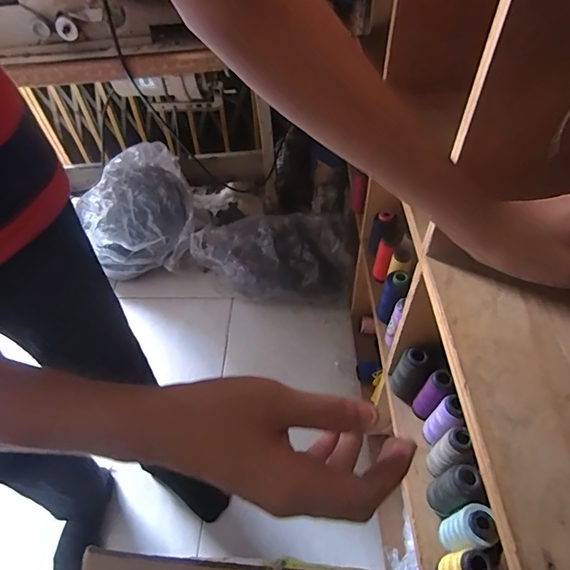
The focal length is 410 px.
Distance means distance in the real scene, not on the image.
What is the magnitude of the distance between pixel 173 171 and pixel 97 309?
0.830 m

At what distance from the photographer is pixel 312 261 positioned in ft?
3.760

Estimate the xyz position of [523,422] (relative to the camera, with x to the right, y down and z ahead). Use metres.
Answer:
(0.210, 0.121, 0.357)

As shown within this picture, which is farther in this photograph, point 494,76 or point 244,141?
point 244,141

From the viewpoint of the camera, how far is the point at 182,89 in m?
1.089

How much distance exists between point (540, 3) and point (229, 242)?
0.985 meters

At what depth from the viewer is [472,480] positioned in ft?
1.658

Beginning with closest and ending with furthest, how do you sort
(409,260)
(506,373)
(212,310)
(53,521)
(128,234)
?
(506,373), (409,260), (128,234), (212,310), (53,521)

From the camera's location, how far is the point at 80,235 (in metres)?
0.522

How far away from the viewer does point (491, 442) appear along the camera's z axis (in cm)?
34.9

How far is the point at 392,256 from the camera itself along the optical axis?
754 mm

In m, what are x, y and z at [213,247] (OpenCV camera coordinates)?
(-0.209, -0.111, 1.186)

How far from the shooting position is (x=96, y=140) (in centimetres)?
150.2

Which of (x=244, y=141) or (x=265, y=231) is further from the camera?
(x=244, y=141)

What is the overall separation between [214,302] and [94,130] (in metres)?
0.810

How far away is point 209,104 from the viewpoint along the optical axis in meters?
1.211

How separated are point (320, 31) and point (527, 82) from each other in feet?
0.603

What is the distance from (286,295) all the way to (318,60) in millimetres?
942

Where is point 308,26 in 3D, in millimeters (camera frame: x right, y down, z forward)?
(15, -173, 272)

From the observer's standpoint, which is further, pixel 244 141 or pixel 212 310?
pixel 244 141

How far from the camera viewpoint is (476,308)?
0.432 meters

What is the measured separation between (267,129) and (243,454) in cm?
115.0

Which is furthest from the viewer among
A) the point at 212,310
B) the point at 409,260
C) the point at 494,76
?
the point at 212,310
